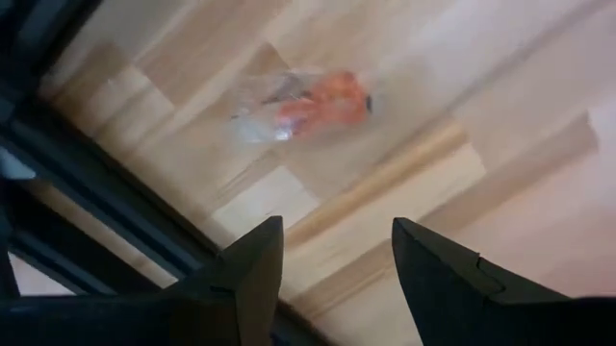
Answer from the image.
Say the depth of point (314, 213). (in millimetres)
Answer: approx. 180 millimetres
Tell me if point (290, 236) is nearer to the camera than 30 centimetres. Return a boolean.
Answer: true
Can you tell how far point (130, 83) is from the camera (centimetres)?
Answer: approx. 14.9 centimetres
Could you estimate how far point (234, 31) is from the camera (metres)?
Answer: approx. 0.139 metres
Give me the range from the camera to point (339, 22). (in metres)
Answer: approx. 0.138 metres
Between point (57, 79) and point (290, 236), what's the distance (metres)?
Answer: approx. 0.143 metres
